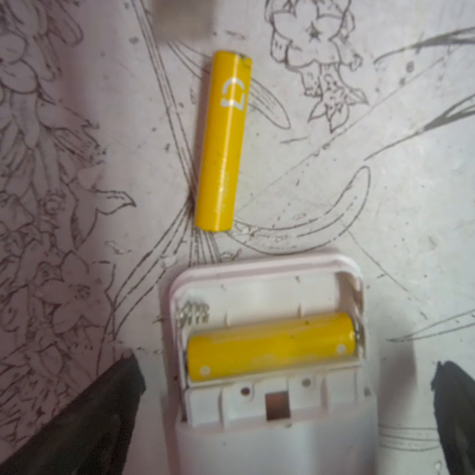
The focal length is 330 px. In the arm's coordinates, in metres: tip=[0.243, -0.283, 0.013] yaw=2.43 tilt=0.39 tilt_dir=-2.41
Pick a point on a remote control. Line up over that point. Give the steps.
Remote control: at (270, 449)
Going straight down, the gripper lands at: (281, 383)
Offset right in the image ≈ -0.004 m
Offset up in the image ≈ -0.011 m
Image right, in the arm's axes = (cos(yaw), sin(yaw)) = (cos(2.43), sin(2.43)) = (-0.757, 0.653)
Image up, in the arm's axes = (-sin(yaw), cos(yaw)) = (-0.653, -0.757)
Move = offset right × image right + offset up × image up = -0.004 × (-0.757, 0.653) + (-0.011) × (-0.653, -0.757) = (0.010, 0.006) m
New position = tip + move = (0.243, -0.283) + (0.010, 0.006) = (0.253, -0.277) m
Length of the move = √(0.010² + 0.006²) = 0.012 m
Lined up to begin with (within 0.02 m)? 0.012 < 0.02, so yes
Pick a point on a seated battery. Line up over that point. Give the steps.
Seated battery: at (271, 345)
Going straight down, the gripper lands at: (281, 383)
Offset right in the image ≈ -0.003 m
Offset up in the image ≈ 0.014 m
Image right, in the arm's axes = (cos(yaw), sin(yaw)) = (cos(2.43), sin(2.43)) = (-0.757, 0.653)
Image up, in the arm's axes = (-sin(yaw), cos(yaw)) = (-0.653, -0.757)
Move = offset right × image right + offset up × image up = -0.003 × (-0.757, 0.653) + 0.014 × (-0.653, -0.757) = (-0.007, -0.013) m
New position = tip + move = (0.243, -0.283) + (-0.007, -0.013) = (0.236, -0.296) m
Length of the move = √((-0.007)² + (-0.013)²) = 0.015 m
Lined up to begin with (within 0.02 m)? 0.015 < 0.02, so yes
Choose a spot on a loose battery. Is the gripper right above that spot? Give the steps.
Loose battery: at (224, 140)
Going straight down, the gripper lands at: (281, 383)
Offset right in the image ≈ -0.014 m
Offset up in the image ≈ 0.064 m
Image right, in the arm's axes = (cos(yaw), sin(yaw)) = (cos(2.43), sin(2.43)) = (-0.757, 0.653)
Image up, in the arm's axes = (-sin(yaw), cos(yaw)) = (-0.653, -0.757)
Move = offset right × image right + offset up × image up = -0.014 × (-0.757, 0.653) + 0.064 × (-0.653, -0.757) = (-0.031, -0.058) m
New position = tip + move = (0.243, -0.283) + (-0.031, -0.058) = (0.212, -0.341) m
Length of the move = √((-0.031)² + (-0.058)²) = 0.066 m
Lined up (within 0.02 m)? 0.066 ≥ 0.02, so no
